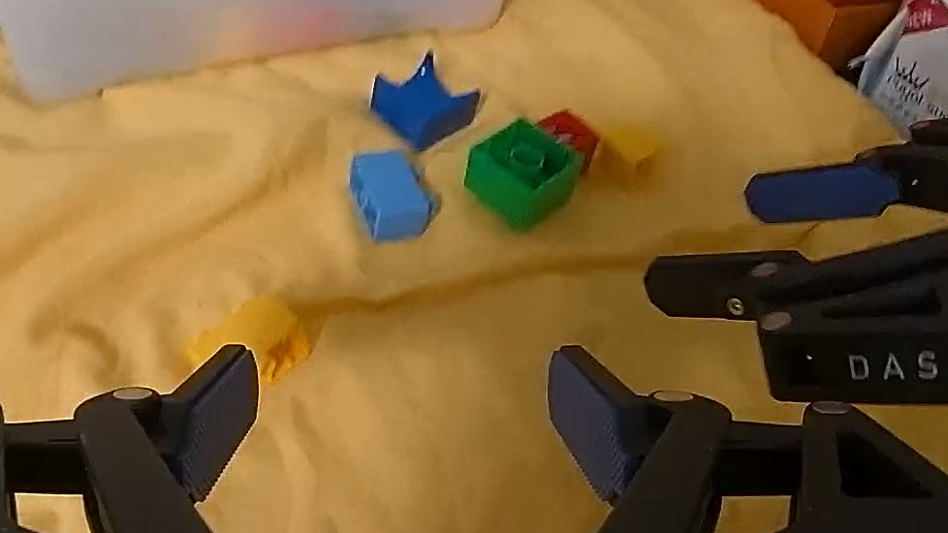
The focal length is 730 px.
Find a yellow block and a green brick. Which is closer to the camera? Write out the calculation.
Yellow block: at (265, 324), depth ≈ 21.2 cm
Green brick: at (523, 171), depth ≈ 26.0 cm
Comparison: 21.2 < 26.0
Closer: yellow block
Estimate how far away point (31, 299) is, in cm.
22.0
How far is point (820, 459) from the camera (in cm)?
7.5
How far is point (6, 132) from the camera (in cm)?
28.2
